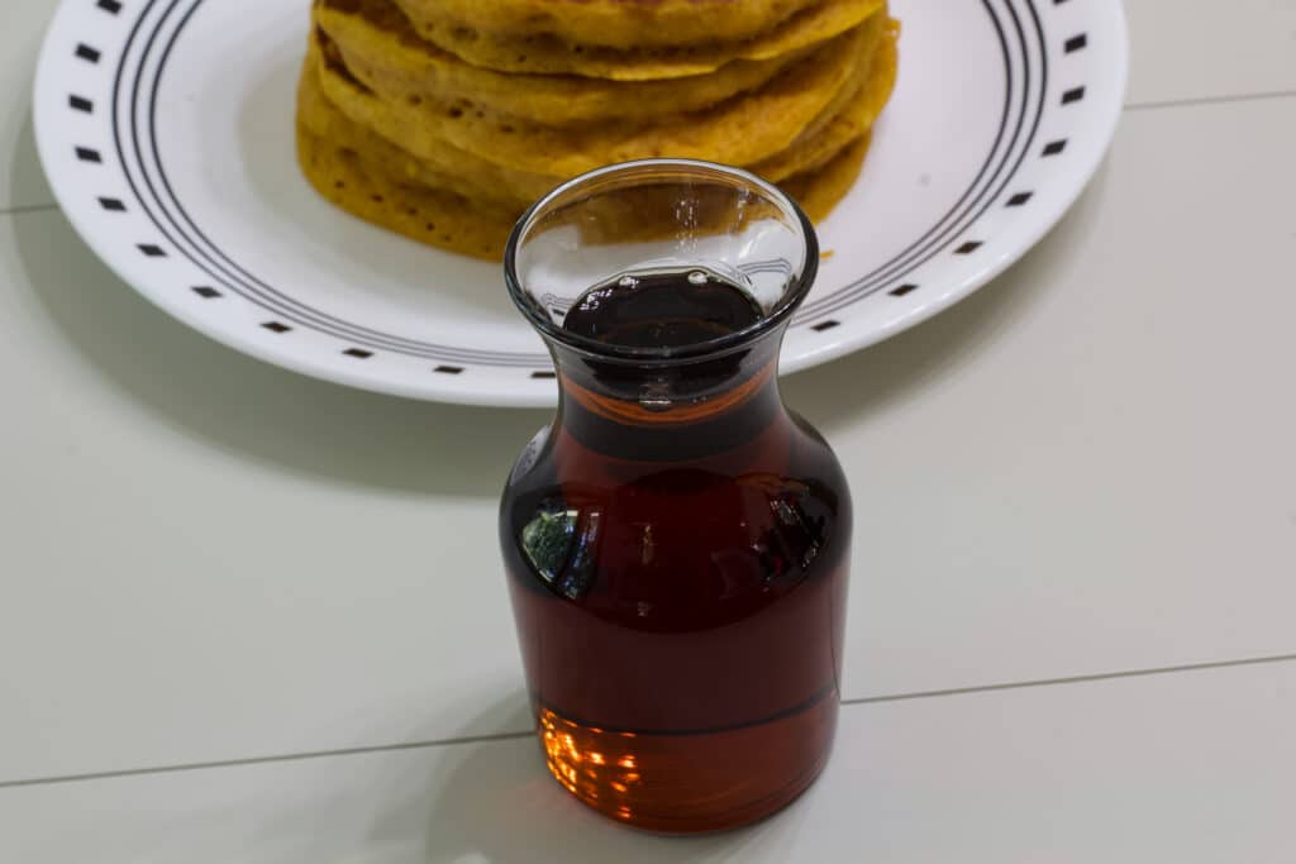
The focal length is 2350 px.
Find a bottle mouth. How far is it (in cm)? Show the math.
Location: (657, 227)
Edge pixels: (504, 256), (815, 239)
Apparent size = sqrt((815 - 504)^2 + (256 - 239)^2) = 311 px
Real size ≈ 5.6 cm
Distance from the camera = focal length * real size / apparent size = 2350 * 5.6 / 311 = 42.3 cm
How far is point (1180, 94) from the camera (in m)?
0.653
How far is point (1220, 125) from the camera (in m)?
0.638
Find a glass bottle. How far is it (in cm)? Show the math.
Location: (677, 501)
Edge pixels: (656, 160), (692, 827)
Apparent size = sqrt((692 - 656)^2 + (827 - 160)^2) = 668 px
Real size ≈ 12.0 cm
Distance from the camera = focal length * real size / apparent size = 2350 * 12.0 / 668 = 42.2 cm
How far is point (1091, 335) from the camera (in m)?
0.573
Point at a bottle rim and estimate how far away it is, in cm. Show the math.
Location: (662, 353)
Edge pixels: (504, 272), (818, 259)
Apparent size = sqrt((818 - 504)^2 + (272 - 259)^2) = 314 px
Real size ≈ 5.3 cm
Distance from the camera = focal length * real size / apparent size = 2350 * 5.3 / 314 = 39.7 cm
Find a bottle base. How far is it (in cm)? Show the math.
Location: (692, 768)
Edge pixels: (552, 773), (827, 758)
Apparent size = sqrt((827 - 552)^2 + (773 - 758)^2) = 275 px
Real size ≈ 5.3 cm
Distance from the camera = focal length * real size / apparent size = 2350 * 5.3 / 275 = 45.3 cm
